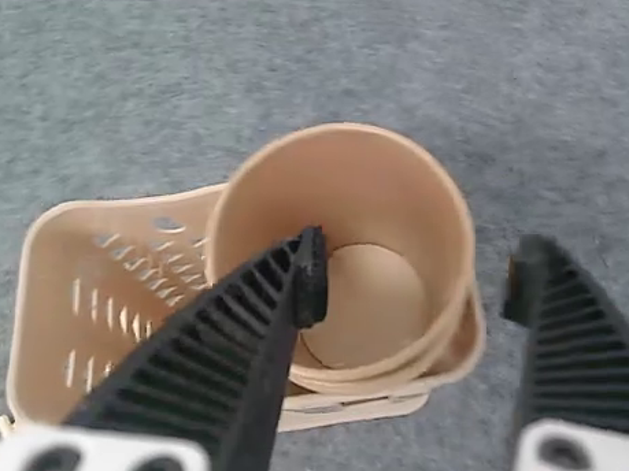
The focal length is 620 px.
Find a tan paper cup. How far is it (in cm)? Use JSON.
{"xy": [391, 211], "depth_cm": 22.9}
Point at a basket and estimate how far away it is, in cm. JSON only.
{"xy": [108, 266], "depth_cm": 24.5}
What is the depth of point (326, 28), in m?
0.461
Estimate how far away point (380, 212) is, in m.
0.231
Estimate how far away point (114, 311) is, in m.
0.250
